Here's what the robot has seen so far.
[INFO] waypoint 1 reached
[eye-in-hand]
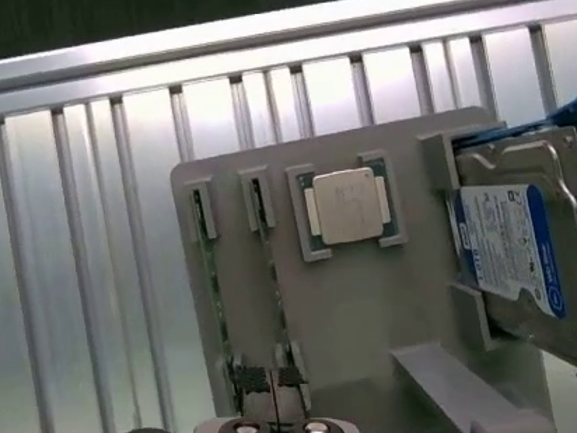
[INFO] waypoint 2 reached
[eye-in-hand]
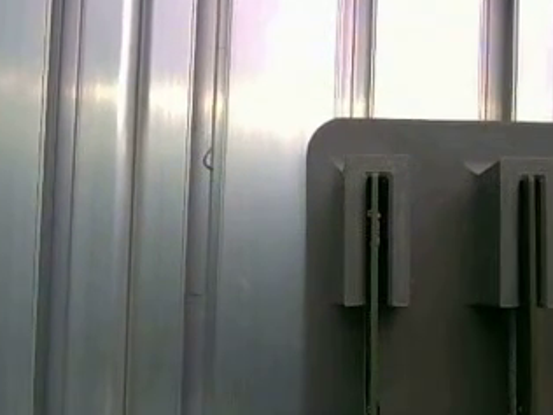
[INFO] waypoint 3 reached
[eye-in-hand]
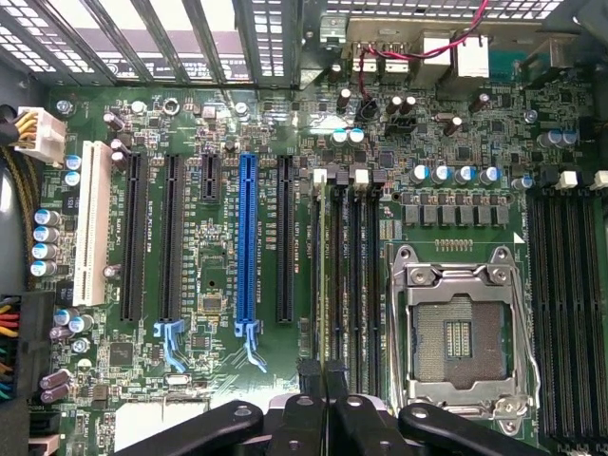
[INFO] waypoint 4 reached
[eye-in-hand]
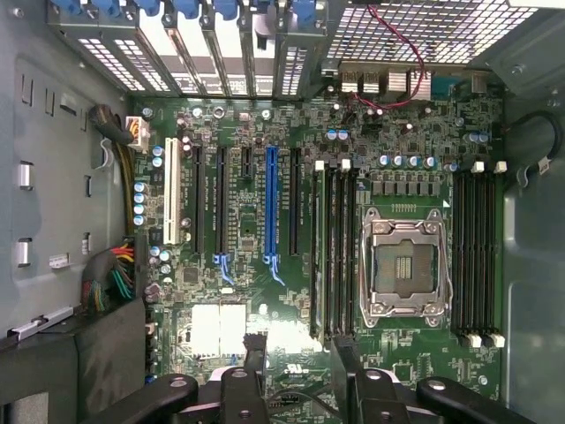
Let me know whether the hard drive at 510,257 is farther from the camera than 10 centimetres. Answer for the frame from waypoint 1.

Yes

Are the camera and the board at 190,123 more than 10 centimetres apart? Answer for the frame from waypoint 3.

Yes

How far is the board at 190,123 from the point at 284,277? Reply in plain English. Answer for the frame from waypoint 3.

The segment joining the board at 190,123 and the point at 284,277 has a length of 10.3 centimetres.

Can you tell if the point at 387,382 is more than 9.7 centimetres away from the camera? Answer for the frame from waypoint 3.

Yes

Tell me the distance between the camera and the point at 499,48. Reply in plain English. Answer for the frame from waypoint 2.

Measured from the camera, the point at 499,48 is 19.6 centimetres away.

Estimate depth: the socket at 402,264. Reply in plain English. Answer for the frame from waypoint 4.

Seen from the camera, the socket at 402,264 lies at a depth of 30.1 centimetres.

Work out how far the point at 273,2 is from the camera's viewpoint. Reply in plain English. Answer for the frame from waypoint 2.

From the lens, the point at 273,2 is about 19.7 centimetres away.

